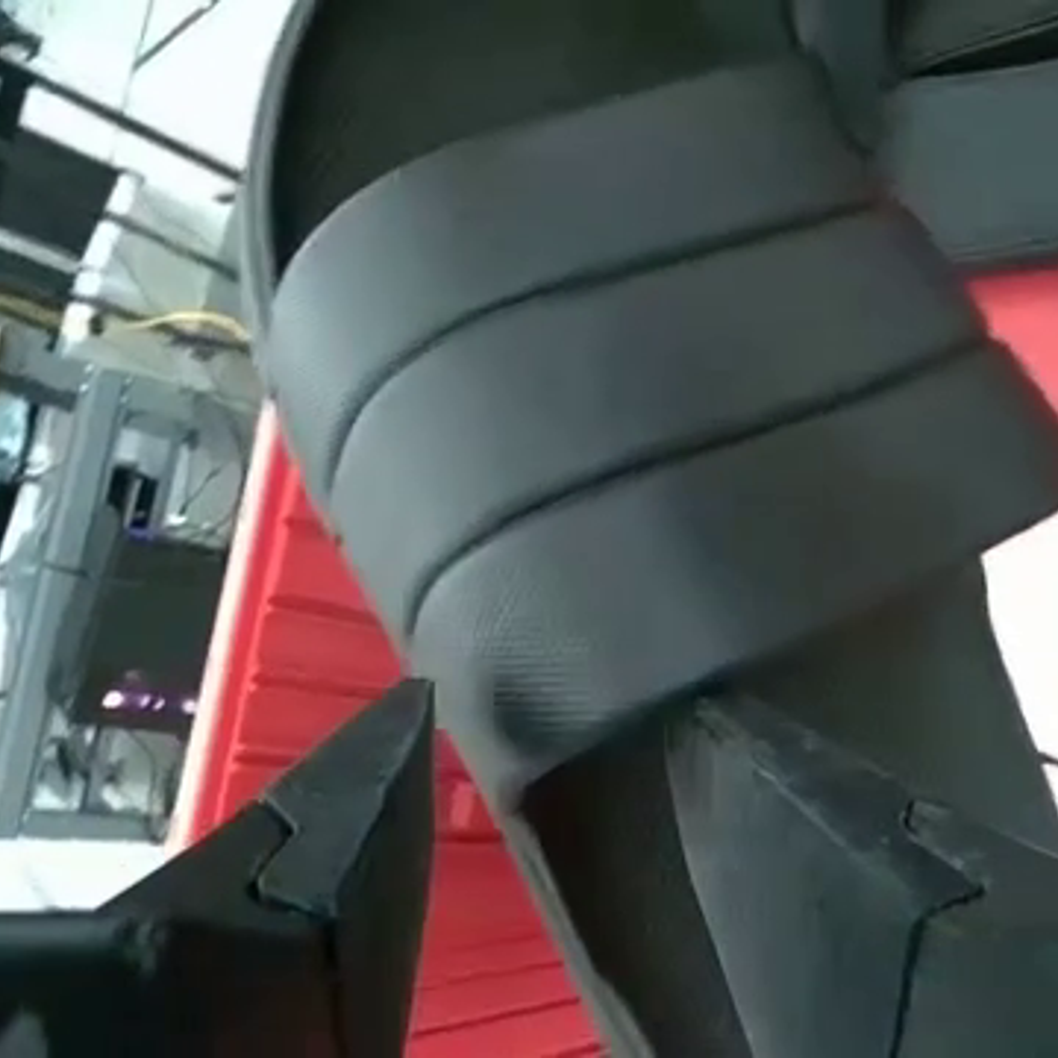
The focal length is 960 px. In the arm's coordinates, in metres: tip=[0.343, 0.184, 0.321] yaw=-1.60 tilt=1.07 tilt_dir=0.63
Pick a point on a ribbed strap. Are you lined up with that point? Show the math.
Ribbed strap: at (580, 733)
Where the gripper would land if lowered straight down: (542, 705)
Error right in the image ≈ 0.003 m
Error up in the image ≈ -0.003 m
Image right, in the arm's axes = (cos(yaw), sin(yaw)) = (cos(-1.60), sin(-1.60)) = (-0.029, -1.000)
Image up, in the arm's axes = (-sin(yaw), cos(yaw)) = (1.000, -0.029)
Move = error right * image right + error up * image up = 0.003 * (-0.029, -1.000) + (-0.003) * (1.000, -0.029) = (-0.003, -0.003) m
Goal = tip + move = (0.343, 0.184) + (-0.003, -0.003) = (0.340, 0.181) m
Length of the move = sqrt((-0.003)^2 + (-0.003)^2) = 0.004 m
Lined up (within 0.02 m)? 0.004 < 0.02, so yes
